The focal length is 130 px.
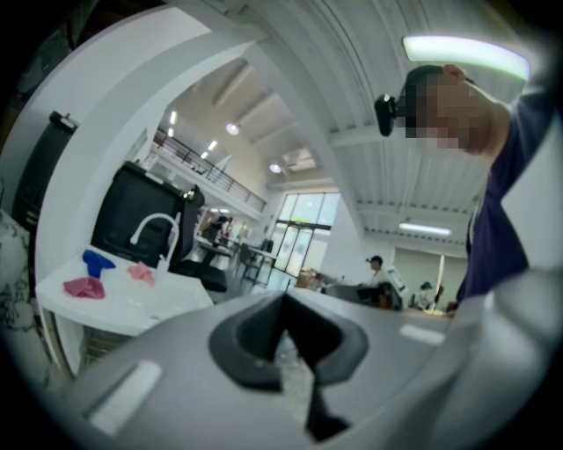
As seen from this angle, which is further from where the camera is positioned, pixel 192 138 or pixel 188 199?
pixel 192 138

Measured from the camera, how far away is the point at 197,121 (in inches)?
163.79

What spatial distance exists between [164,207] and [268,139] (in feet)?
20.000

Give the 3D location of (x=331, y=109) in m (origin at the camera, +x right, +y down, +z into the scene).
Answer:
(0.584, -1.409, 1.241)

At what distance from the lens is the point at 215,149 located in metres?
5.257

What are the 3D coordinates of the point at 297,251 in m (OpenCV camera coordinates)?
(0.669, 1.183, 5.856)

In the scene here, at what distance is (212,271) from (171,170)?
223.19 inches

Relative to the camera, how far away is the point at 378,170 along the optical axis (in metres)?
1.795

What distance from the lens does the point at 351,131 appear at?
134.0cm

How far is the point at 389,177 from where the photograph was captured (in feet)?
5.918

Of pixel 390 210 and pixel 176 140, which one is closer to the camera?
pixel 390 210

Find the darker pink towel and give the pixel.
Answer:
(84,288)

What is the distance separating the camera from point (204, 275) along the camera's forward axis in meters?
0.964

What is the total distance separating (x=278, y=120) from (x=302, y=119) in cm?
439.9

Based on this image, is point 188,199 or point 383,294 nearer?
point 383,294

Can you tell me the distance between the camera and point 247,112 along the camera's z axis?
15.155 feet

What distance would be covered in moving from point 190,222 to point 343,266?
14.651 feet

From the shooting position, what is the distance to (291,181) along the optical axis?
6.754 metres
